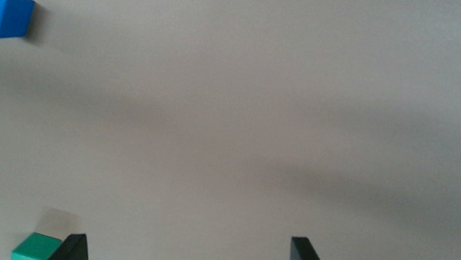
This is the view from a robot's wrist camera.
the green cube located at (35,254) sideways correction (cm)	24.6 left
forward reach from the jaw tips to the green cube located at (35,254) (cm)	31.5
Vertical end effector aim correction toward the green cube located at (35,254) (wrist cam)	down
